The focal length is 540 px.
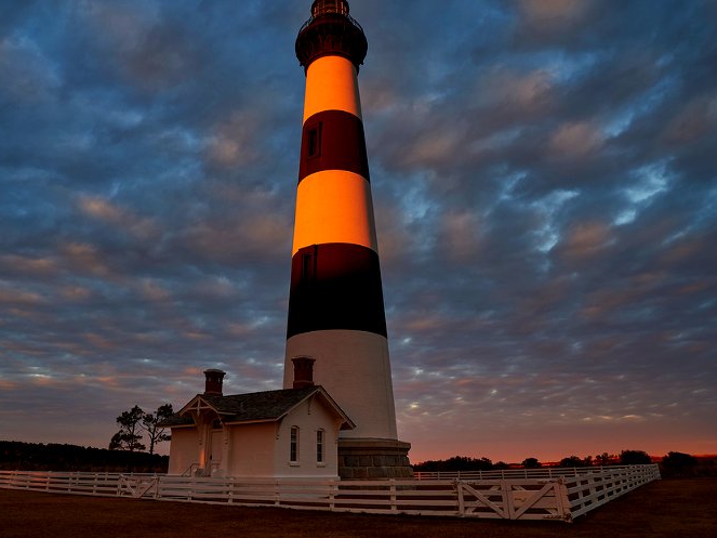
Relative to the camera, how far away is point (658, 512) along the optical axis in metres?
16.5

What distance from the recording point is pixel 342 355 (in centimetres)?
2346

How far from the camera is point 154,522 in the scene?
13859 mm

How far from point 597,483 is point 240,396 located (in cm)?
1498

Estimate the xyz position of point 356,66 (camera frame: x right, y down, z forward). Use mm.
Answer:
(-190, -11541, 30244)

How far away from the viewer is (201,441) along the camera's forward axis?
23.0 metres

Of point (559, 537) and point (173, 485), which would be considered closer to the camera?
point (559, 537)

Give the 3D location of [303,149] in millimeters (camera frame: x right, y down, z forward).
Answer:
(-2924, -6210, 27558)

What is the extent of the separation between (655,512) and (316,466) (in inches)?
476

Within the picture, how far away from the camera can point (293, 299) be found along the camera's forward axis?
25115mm

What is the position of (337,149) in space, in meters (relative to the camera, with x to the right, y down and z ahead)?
(-1.08, -5.93, 26.38)

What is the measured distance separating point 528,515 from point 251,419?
438 inches

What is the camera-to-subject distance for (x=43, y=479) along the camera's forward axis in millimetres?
26586

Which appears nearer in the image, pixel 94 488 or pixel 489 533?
pixel 489 533

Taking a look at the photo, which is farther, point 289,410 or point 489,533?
point 289,410

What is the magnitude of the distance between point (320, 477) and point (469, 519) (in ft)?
22.5

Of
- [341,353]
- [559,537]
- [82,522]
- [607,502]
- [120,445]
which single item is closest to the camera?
[559,537]

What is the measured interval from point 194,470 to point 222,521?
9564mm

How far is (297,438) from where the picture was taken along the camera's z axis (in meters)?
21.9

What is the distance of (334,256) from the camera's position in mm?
24388

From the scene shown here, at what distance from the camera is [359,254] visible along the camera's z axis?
24691 millimetres

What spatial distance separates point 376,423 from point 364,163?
1265cm

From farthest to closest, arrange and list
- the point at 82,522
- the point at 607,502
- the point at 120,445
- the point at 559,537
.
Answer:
1. the point at 120,445
2. the point at 607,502
3. the point at 82,522
4. the point at 559,537
